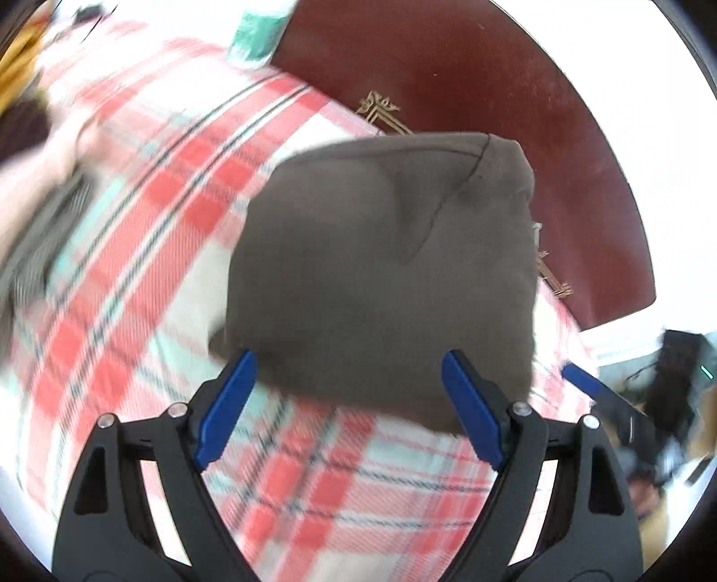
How far is the surface at (179,423) from where the picture was taken? Answer: 6.2 cm
Locate the dark red wooden headboard with one point. Answer: (471,75)
Compared with the surface at (313,81), is the surface at (363,303) farther from the camera? Answer yes or no. Answer: no
